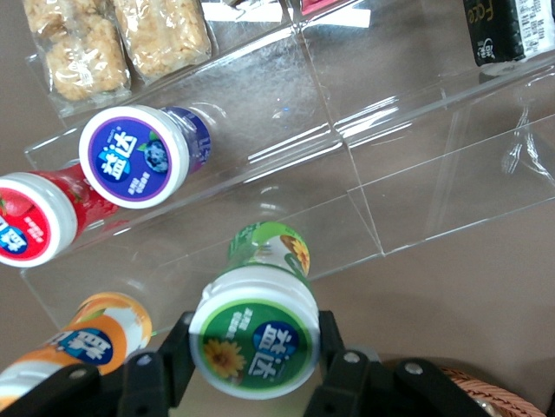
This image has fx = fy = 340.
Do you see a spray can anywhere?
No
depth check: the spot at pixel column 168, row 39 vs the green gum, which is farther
The spot at pixel column 168, row 39
